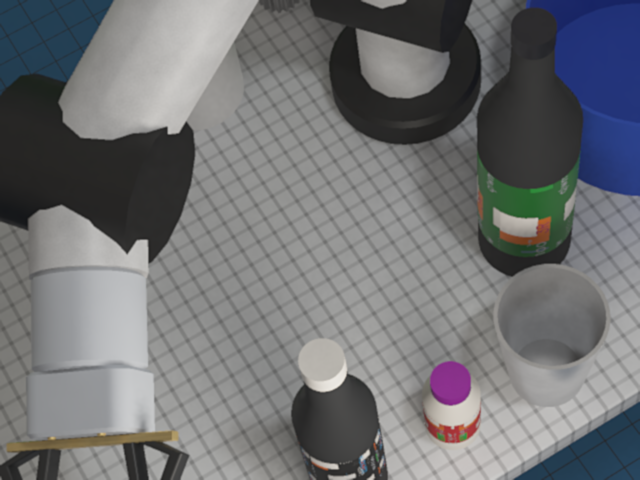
Question: Estimate the camera's range to the bottle at pixel x=528, y=153. I need it in cm.
Answer: Around 111.0 centimetres.

Question: What's the camera's distance to the surface at x=104, y=450? I need it in cm.
Answer: Around 124.7 centimetres.

Question: How far is the surface at x=585, y=42 from where the picture was taken? I need it in cm.
Answer: Around 137.4 centimetres.

Question: Does the camera see the cup at pixel x=550, y=331 at a greater distance than the surface at x=539, y=49?
Answer: Yep.

Question: Along the viewing direction, how far away is the surface at x=505, y=99? I need it in cm.
Answer: Around 109.4 centimetres.

Question: Quick one: depth of the surface at x=191, y=424? I need it in cm.
Answer: Around 125.0 centimetres.

Question: Please tell me the depth of the surface at x=431, y=429 as seen from the camera. I need it in cm.
Answer: Around 120.0 centimetres.

